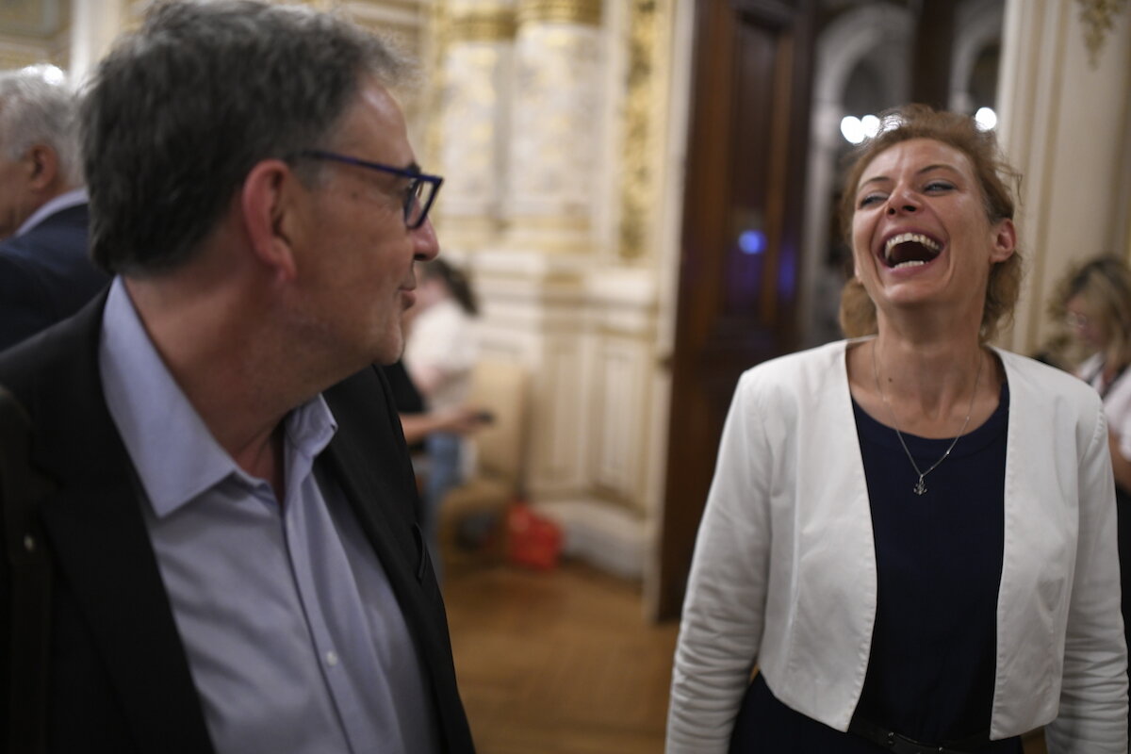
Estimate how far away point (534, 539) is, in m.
4.617
